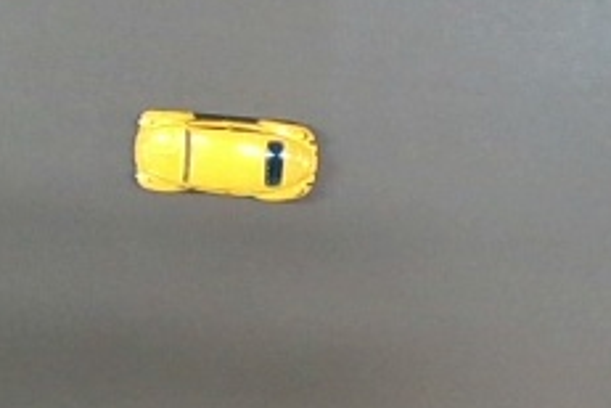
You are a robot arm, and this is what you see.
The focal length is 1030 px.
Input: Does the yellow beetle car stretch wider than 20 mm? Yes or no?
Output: Yes.
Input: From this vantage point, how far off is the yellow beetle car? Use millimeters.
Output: 577
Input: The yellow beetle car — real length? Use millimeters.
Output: 102
